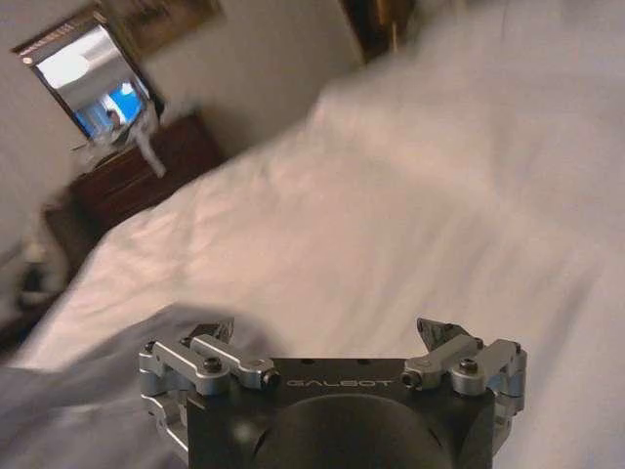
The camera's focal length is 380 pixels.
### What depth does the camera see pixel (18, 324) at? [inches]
~117.2 in

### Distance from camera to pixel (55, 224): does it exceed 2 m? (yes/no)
Yes

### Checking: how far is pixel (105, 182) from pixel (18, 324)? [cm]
~131.2 cm

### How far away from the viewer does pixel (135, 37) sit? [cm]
~316.6 cm

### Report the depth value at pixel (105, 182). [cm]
~303.3 cm

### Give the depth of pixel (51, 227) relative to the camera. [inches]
~110.6 in

